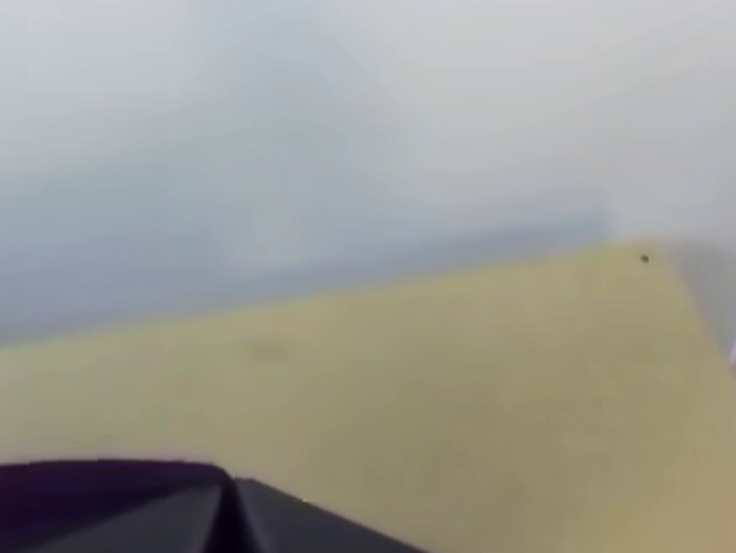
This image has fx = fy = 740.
The camera depth at the surface at (x=485, y=549) is 39.7 cm.
Judging by eye, the surface at (x=3, y=430) is 45.6 cm from the camera.
Looking through the camera, the surface at (x=5, y=453) is about 44.3 cm away.
Seen from the camera, the surface at (x=534, y=509) lies at a depth of 41.2 cm.
The surface at (x=604, y=457) sits 43.3 cm from the camera.
